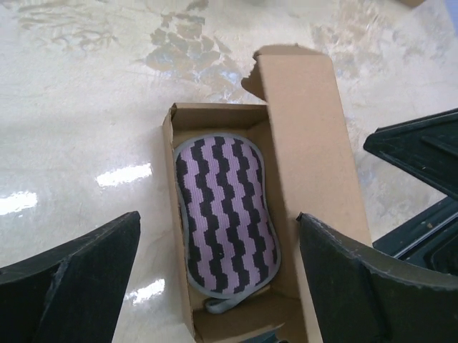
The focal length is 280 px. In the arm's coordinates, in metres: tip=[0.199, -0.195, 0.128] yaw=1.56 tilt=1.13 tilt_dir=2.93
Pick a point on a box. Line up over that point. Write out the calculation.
Box: at (299, 133)
Spot straight below the gripper: (178, 228)
Offset right in the picture ≈ 0.043 m
Offset up in the picture ≈ 0.050 m
Picture right, in the arm's axes = (cos(yaw), sin(yaw)) = (cos(1.56), sin(1.56)) = (0.011, 1.000)
Picture up, in the arm's axes = (-sin(yaw), cos(yaw)) = (-1.000, 0.011)
Move = offset right × picture right + offset up × picture up = 0.043 × (0.011, 1.000) + 0.050 × (-1.000, 0.011) = (-0.050, 0.044) m
Goal = tip + move = (0.199, -0.195) + (-0.050, 0.044) = (0.149, -0.151) m
Length of the move = √((-0.050)² + 0.044²) = 0.067 m
Lined up before the move (within 0.02 m)? 0.067 ≥ 0.02, so no
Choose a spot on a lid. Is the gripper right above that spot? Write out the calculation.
Lid: at (291, 76)
Spot straight below the gripper: (178, 228)
Offset right in the picture ≈ 0.039 m
Offset up in the picture ≈ 0.085 m
Picture right, in the arm's axes = (cos(yaw), sin(yaw)) = (cos(1.56), sin(1.56)) = (0.011, 1.000)
Picture up, in the arm's axes = (-sin(yaw), cos(yaw)) = (-1.000, 0.011)
Move = offset right × picture right + offset up × picture up = 0.039 × (0.011, 1.000) + 0.085 × (-1.000, 0.011) = (-0.085, 0.040) m
Goal = tip + move = (0.199, -0.195) + (-0.085, 0.040) = (0.114, -0.155) m
Length of the move = √((-0.085)² + 0.040²) = 0.094 m
Lined up (within 0.02 m)? 0.094 ≥ 0.02, so no
